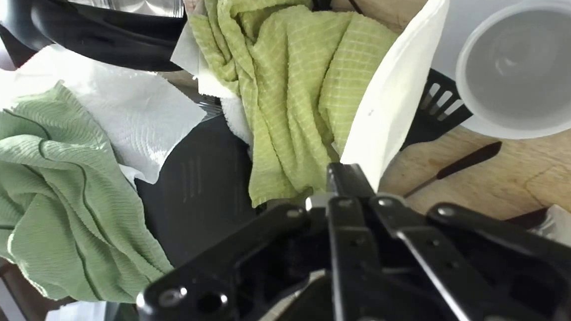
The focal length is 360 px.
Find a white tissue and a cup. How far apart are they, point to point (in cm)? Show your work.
White tissue: at (146, 114), depth: about 36.6 cm
Cup: at (524, 70), depth: about 34.0 cm
Offset in the image plane: about 36.4 cm
Depth offset = 36.6 - 34.0 = 2.6 cm
Straight-line distance = sqrt(offset in the image plane^2 + depth offset^2) = sqrt(36.4^2 + 2.6^2) = 36.5 cm
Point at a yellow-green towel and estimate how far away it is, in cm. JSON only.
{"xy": [294, 57], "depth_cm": 39.7}
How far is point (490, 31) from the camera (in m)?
0.298
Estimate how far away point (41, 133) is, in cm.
41.7
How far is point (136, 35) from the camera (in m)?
0.376
